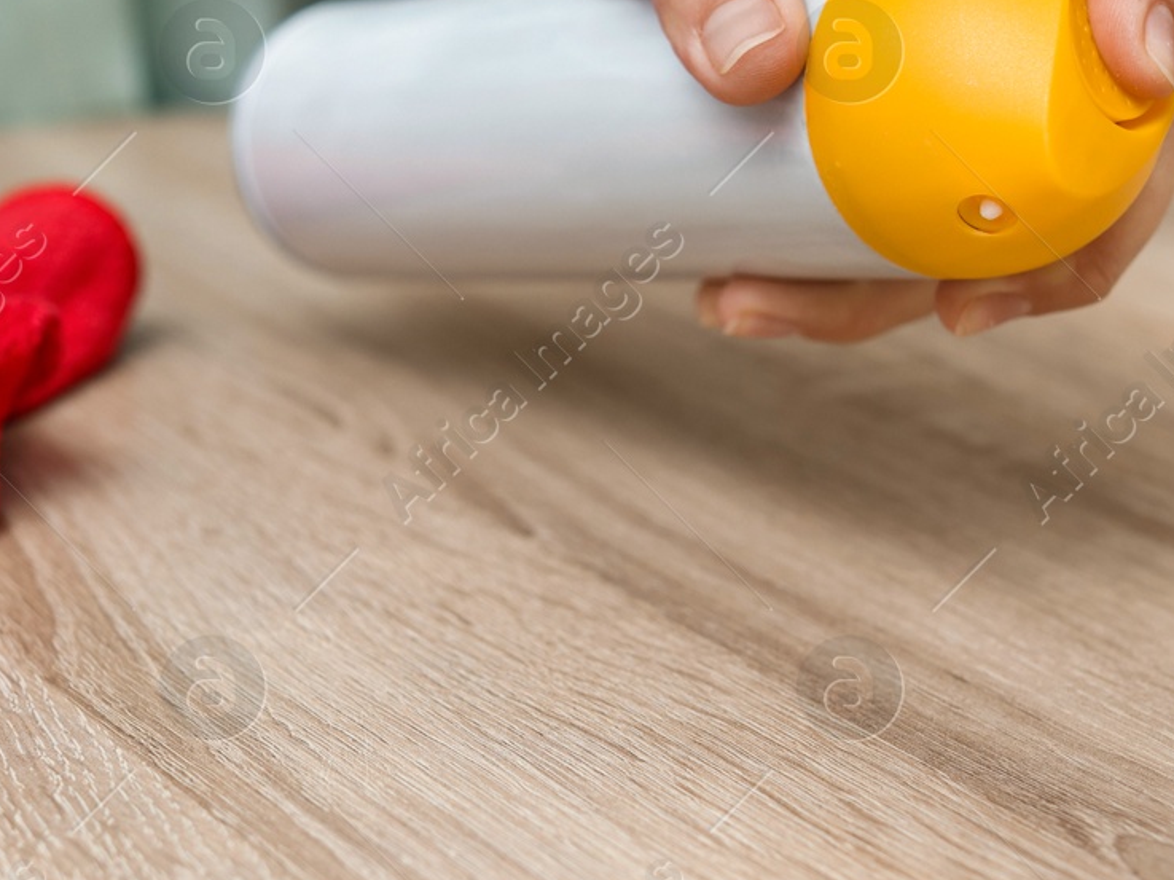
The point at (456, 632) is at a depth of 45.9 centimetres.
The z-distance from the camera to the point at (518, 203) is 50.5 centimetres.
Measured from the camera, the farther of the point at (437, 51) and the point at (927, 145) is the point at (437, 51).
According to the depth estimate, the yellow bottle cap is 42.2 centimetres from the camera.
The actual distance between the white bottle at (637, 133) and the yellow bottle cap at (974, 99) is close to 7.6 centimetres.
